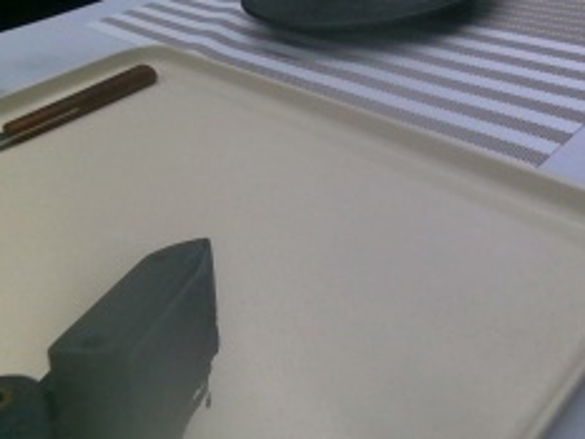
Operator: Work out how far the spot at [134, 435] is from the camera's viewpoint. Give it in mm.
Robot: Estimated at 69 mm.
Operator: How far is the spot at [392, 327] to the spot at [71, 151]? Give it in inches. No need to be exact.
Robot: Around 9 in.
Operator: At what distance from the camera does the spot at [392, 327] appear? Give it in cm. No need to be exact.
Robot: 18 cm, roughly.
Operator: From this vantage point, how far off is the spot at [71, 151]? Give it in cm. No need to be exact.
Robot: The depth is 32 cm.
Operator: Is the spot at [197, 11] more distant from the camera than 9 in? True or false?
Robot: True
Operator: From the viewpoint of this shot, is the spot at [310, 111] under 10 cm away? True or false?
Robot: False
